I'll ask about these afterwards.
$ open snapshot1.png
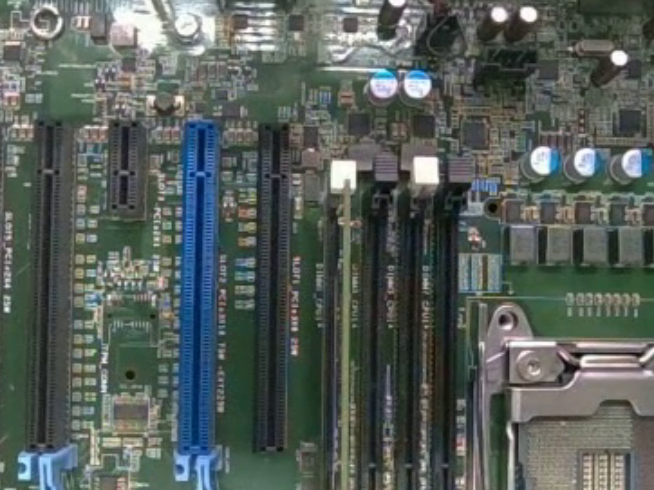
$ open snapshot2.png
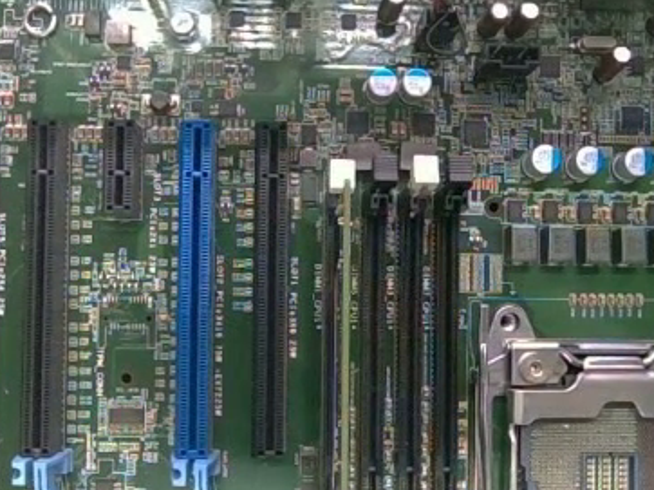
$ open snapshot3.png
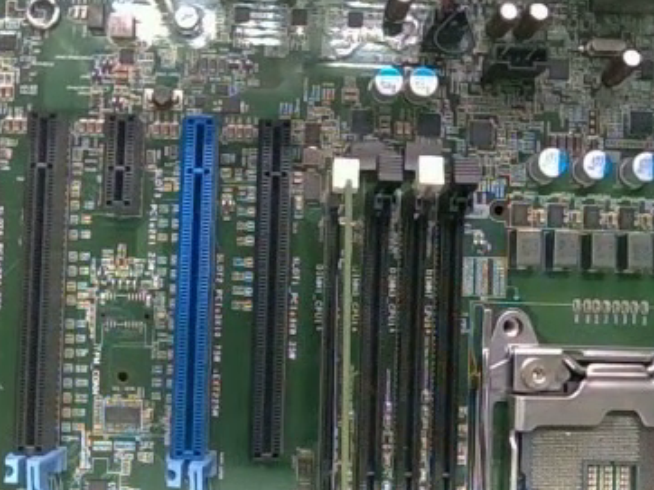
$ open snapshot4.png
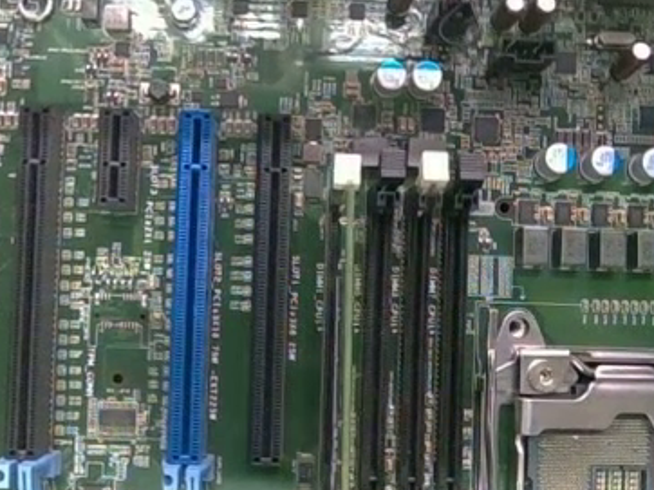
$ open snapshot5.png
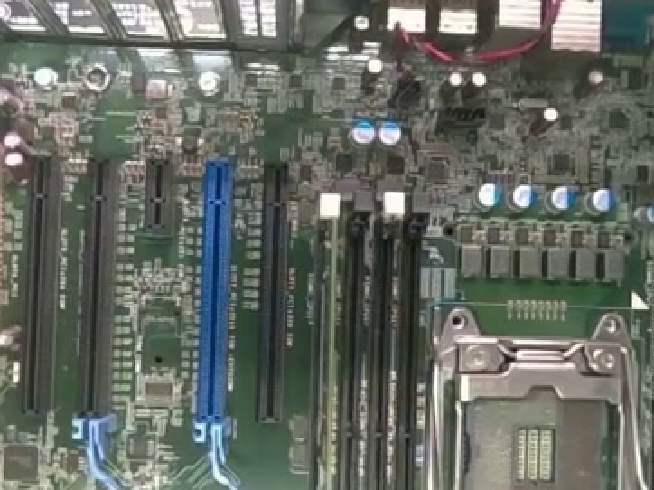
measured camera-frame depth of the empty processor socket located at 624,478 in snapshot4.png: 18.8 cm
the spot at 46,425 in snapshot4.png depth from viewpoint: 17.9 cm
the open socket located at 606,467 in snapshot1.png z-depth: 19.9 cm
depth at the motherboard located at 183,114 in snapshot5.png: 25.7 cm
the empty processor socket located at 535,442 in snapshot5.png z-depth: 25.1 cm
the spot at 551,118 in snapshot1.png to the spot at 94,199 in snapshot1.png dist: 13.3 cm
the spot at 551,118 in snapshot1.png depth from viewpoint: 21.0 cm
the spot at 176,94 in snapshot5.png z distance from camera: 25.7 cm
